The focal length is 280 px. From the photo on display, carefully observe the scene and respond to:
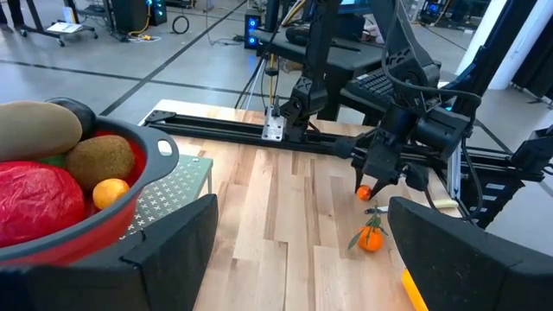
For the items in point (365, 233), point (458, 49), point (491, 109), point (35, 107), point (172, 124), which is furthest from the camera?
point (458, 49)

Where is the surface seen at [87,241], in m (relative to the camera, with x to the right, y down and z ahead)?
(-0.157, 0.068, 0.227)

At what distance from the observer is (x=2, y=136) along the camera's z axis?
8.47 inches

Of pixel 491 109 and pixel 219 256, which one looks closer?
pixel 219 256

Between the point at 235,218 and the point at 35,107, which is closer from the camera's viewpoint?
the point at 35,107

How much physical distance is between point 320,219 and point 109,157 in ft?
1.214

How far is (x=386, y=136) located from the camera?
0.497 metres

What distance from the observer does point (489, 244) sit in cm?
6.8

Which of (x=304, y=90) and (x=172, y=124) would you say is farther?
(x=172, y=124)

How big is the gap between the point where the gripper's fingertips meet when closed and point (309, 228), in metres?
0.410

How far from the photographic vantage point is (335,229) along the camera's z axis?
50.8 cm

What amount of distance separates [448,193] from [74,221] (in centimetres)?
68.4

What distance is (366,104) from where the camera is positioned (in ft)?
2.793

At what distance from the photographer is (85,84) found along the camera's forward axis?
2.620m

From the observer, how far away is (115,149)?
0.278 metres

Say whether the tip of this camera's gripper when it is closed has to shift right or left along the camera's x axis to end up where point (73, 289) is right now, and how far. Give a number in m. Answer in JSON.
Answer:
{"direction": "left", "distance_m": 0.041}

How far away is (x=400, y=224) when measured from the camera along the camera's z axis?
0.099 m

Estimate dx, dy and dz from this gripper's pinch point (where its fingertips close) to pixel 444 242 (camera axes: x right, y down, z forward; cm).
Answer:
(3.5, 0.4, -3.3)

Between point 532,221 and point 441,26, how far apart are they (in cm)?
460.1

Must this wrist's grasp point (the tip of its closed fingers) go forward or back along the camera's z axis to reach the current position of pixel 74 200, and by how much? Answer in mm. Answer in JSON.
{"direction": "forward", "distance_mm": 113}

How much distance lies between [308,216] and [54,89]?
293.4 centimetres

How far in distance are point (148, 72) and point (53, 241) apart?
3227 millimetres

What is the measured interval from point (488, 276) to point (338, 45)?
3.498ft

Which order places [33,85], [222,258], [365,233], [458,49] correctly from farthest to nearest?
1. [458,49]
2. [33,85]
3. [365,233]
4. [222,258]

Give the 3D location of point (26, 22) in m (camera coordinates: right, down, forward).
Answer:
(-3.131, -1.675, 3.438)

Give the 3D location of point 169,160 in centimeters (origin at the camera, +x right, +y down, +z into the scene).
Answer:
(-10.9, 0.2, 27.9)

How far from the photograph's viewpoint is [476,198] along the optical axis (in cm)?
73.3
